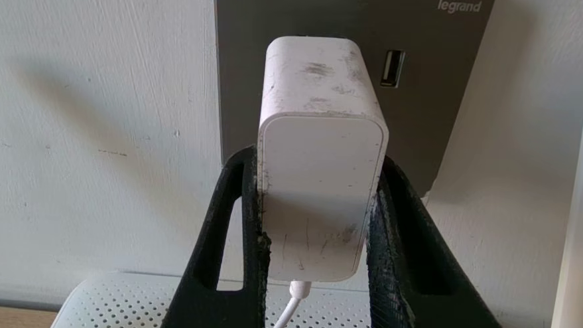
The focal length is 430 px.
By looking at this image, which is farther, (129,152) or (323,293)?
(323,293)

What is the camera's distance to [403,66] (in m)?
0.14

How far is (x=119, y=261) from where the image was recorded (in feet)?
0.69

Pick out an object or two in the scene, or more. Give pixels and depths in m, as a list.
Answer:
- adapter [320, 161]: 0.102 m
- wall socket [426, 36]: 0.139 m

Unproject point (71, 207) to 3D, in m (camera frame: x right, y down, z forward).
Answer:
(-0.101, 0.020, 0.192)

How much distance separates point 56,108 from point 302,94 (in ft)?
0.37

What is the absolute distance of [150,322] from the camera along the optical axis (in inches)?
7.96

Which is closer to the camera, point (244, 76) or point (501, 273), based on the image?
point (244, 76)

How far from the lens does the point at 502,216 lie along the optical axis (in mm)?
190

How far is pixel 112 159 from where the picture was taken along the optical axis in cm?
17.8

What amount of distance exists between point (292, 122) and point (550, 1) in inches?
4.21

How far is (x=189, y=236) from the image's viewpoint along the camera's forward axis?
7.88 inches

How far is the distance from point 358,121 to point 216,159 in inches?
3.65

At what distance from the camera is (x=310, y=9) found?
0.14m

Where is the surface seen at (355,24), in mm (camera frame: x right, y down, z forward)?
(20, -43, 137)

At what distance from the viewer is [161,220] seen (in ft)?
0.64

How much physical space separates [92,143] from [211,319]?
125 millimetres
